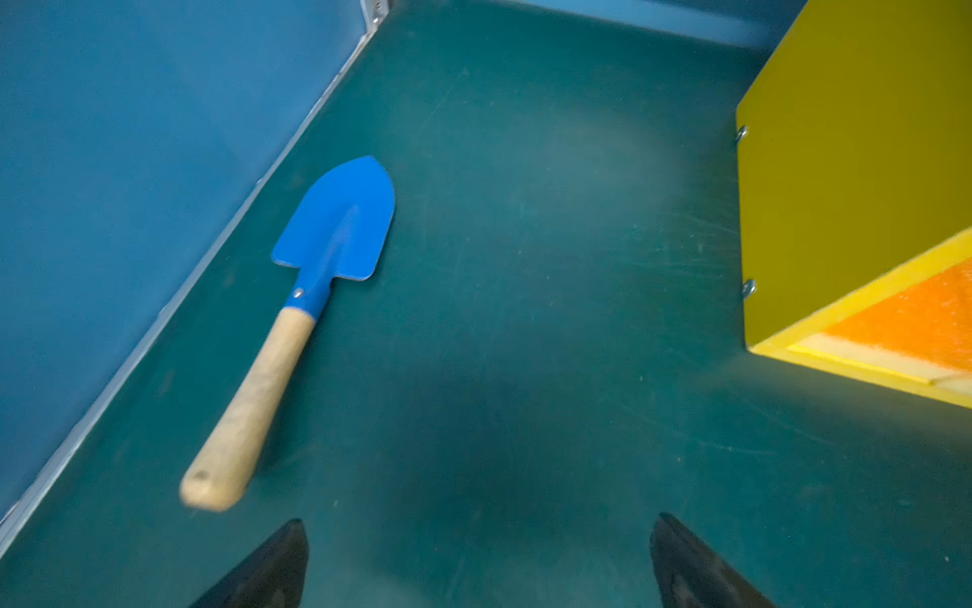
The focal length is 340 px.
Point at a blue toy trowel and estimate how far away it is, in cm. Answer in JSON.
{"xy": [332, 239], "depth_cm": 21.2}
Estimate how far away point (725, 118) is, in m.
0.268
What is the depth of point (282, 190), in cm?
23.7
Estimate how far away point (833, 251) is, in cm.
14.8
